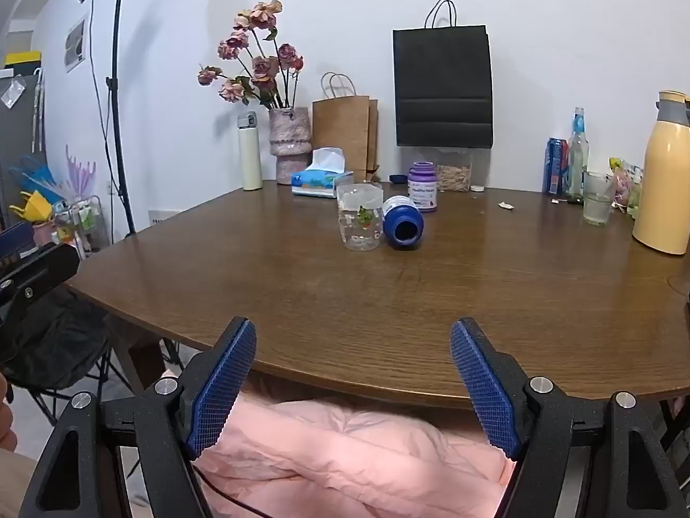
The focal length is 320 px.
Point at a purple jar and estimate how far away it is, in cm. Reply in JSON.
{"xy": [421, 176], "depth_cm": 63.7}
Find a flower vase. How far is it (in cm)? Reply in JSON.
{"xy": [289, 138], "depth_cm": 91.8}
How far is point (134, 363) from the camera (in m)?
0.491
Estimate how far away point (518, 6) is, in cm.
67.2
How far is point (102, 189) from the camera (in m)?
1.496
